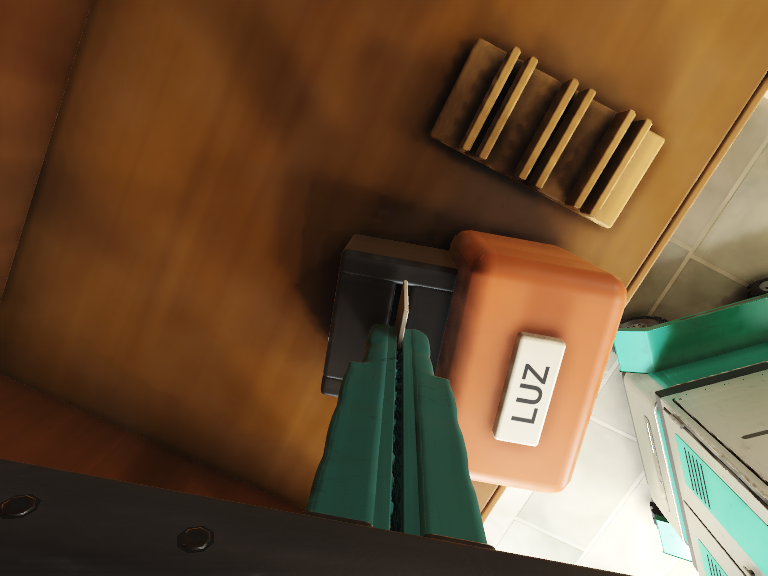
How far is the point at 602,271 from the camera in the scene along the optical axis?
0.21 metres

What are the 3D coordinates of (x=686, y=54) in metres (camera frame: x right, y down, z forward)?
(0.165, -0.128, 0.266)

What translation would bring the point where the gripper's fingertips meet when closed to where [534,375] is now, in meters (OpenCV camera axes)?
(0.059, 0.009, 0.000)

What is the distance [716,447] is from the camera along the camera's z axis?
0.68m

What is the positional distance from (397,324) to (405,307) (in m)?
0.02

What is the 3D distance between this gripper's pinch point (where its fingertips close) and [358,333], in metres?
0.04

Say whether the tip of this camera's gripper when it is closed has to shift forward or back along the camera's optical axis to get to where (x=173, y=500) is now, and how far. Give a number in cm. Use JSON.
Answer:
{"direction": "back", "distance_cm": 13.5}

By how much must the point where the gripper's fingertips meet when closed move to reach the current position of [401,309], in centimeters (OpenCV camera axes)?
(0.3, -1.9, -0.7)

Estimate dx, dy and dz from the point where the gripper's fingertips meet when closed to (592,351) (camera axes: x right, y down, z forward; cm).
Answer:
(8.5, 0.0, 0.3)

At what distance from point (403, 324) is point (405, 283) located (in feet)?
0.14

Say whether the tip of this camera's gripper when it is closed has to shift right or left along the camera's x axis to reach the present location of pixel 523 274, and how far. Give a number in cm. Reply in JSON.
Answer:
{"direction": "right", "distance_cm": 5.4}

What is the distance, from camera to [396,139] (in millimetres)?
282

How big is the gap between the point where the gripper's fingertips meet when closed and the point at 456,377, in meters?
0.03

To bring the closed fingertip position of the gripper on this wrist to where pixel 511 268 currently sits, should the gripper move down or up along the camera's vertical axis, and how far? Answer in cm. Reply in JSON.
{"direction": "up", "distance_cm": 3.6}

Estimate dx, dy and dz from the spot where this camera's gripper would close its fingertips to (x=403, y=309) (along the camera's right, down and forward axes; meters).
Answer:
(0.003, -0.020, -0.021)

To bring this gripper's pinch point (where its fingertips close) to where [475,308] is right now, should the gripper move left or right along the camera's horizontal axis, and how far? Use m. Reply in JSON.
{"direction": "right", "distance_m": 0.034}

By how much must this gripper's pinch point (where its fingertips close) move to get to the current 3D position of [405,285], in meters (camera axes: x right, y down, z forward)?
(0.005, -0.029, 0.015)

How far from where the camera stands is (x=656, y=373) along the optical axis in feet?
3.01

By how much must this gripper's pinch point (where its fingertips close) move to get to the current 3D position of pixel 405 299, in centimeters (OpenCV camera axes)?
(0.4, -2.3, -0.9)
